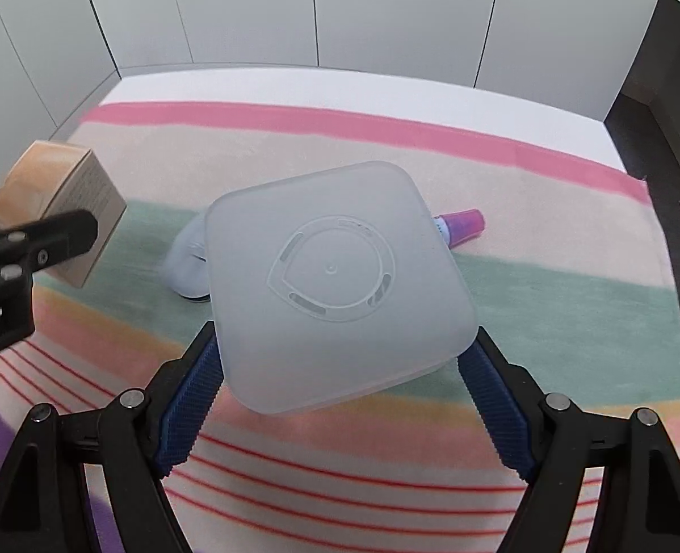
(1) how far away is pixel <338, 83> from the camera in this shot
A rough figure will do. Don't use digits.
Solution: Two hundred seventy-four millimetres.
(2) depth check: pixel <543, 117> vs pixel <394, 74>, which is farther
Solution: Pixel <394, 74>.
(3) Pixel <615, 188> closer than 100 millimetres to the lens? True or false?
Solution: False.
(4) Find the depth of pixel <49, 260>. A rough figure will do. Don't use digits.
Solution: Ninety-two millimetres.
(5) What is the Euclidean distance between pixel <615, 188> and pixel <49, 260>? A rough figure will do. Don't use digits.
Solution: Three hundred sixty-two millimetres.
(6) Estimate the distance that separates pixel <495, 495> and pixel <248, 58>. A rough figure will do. Don't use digits.
Solution: One thousand one hundred eighty-four millimetres.
(7) Give the depth of pixel <495, 495> relative to the camera. A rough figure will do. Don't use digits.
Solution: One hundred thirty-six millimetres.
(8) What is the depth value of pixel <248, 58>? A rough figure will do. Don't use digits.
Solution: Nine hundred twenty-nine millimetres.
